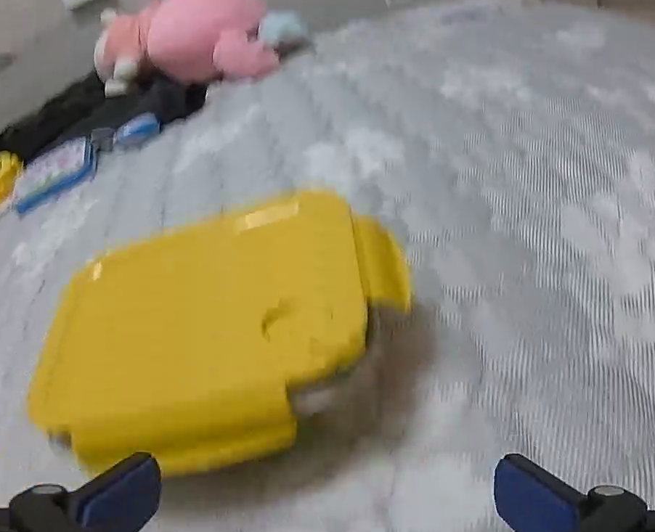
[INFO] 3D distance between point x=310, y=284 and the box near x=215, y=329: 53 millimetres
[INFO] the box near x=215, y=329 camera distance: 269 millimetres
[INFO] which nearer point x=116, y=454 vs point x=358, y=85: Point x=116, y=454
